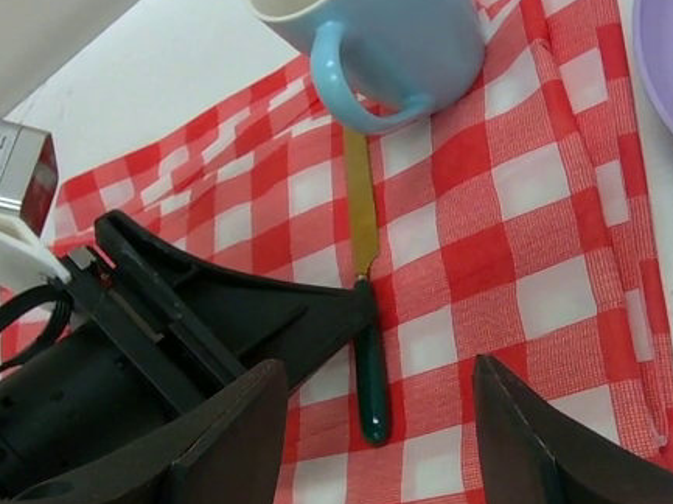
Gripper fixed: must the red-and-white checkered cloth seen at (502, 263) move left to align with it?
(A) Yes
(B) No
(A) Yes

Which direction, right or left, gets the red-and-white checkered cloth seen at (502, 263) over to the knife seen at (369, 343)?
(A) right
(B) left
(B) left

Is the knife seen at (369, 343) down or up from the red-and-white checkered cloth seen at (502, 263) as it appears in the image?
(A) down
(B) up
(A) down

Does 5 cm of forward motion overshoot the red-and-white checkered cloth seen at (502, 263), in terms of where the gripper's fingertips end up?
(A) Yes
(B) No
(B) No

